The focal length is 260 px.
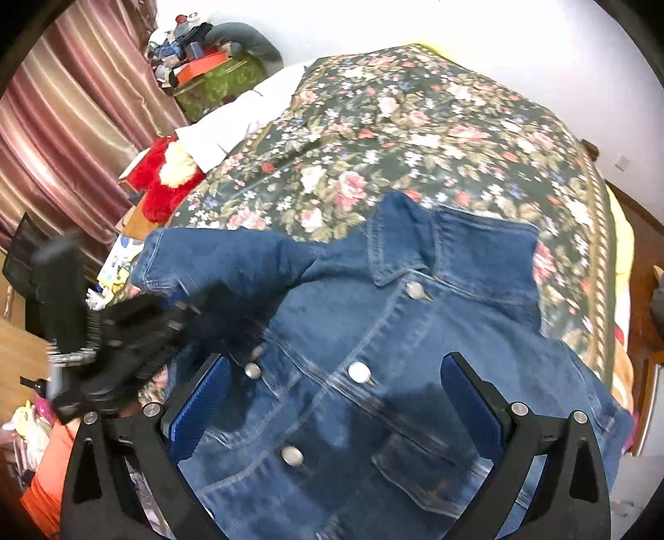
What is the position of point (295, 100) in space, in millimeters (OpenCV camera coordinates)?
(-90, -423, 485)

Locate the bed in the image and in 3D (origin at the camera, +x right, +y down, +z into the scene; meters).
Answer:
(415, 136), at (0.130, -0.230, 0.345)

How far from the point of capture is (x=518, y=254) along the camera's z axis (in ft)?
0.669

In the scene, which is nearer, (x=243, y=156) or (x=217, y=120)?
(x=243, y=156)

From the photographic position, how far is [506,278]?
0.211 meters

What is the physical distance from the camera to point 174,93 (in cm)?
105.3

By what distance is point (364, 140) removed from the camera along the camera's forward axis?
403mm

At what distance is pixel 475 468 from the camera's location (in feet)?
0.485

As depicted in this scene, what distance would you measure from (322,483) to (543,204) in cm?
41.4

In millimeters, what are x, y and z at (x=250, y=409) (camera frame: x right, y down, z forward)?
(-91, 140, 242)

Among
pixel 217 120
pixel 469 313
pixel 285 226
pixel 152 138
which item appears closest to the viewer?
pixel 469 313

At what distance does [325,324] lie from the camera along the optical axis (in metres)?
0.265

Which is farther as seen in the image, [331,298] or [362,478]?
[331,298]

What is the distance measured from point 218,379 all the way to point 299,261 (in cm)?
21.9

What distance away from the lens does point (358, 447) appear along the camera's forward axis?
7.48 inches

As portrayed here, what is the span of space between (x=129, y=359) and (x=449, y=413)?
0.245 meters

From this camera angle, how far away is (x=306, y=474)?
0.588 ft

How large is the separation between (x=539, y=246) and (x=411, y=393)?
0.757 feet
